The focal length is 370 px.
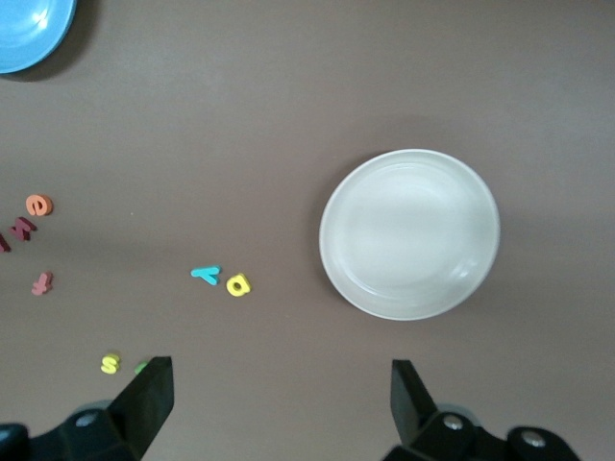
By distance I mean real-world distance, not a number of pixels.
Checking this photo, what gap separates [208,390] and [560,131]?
0.535 metres

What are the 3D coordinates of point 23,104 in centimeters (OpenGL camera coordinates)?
(-32.5, 14.5, -41.8)

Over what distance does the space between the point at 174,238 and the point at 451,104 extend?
0.353 m

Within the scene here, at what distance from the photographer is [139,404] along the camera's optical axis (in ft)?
0.393

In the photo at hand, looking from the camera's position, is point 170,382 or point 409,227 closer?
point 170,382

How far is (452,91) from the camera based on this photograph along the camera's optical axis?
0.396 m

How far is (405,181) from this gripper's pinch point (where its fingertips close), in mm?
300

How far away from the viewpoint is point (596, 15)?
37.4 centimetres

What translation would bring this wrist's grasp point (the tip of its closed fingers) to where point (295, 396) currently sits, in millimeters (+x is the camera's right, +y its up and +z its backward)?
(-9, -162, -335)

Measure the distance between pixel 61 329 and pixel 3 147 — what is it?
0.238 meters

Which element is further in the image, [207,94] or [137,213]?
[137,213]

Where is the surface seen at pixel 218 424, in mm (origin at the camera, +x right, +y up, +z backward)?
(-128, -270, -517)

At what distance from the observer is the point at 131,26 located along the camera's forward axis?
1.291 ft

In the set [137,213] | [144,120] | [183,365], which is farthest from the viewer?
[183,365]

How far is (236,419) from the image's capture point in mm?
513

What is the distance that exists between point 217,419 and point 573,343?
1.566 feet

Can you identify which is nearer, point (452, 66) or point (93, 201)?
point (452, 66)

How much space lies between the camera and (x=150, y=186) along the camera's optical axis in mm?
436

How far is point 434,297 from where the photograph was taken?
1.449 ft

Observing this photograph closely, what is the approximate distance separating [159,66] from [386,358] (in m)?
0.440

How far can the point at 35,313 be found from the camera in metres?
0.483

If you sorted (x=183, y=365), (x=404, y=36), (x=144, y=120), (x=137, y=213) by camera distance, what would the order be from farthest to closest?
(x=183, y=365)
(x=137, y=213)
(x=144, y=120)
(x=404, y=36)

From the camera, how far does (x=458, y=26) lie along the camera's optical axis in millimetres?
380

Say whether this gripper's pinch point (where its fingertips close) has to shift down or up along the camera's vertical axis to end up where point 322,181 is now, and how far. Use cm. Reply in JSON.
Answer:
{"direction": "up", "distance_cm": 11.8}

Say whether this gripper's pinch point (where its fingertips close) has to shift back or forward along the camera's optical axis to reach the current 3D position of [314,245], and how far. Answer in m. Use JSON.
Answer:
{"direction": "forward", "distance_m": 0.281}

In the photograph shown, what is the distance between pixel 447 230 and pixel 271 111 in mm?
240

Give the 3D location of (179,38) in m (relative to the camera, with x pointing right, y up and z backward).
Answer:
(-0.140, 0.207, -0.395)
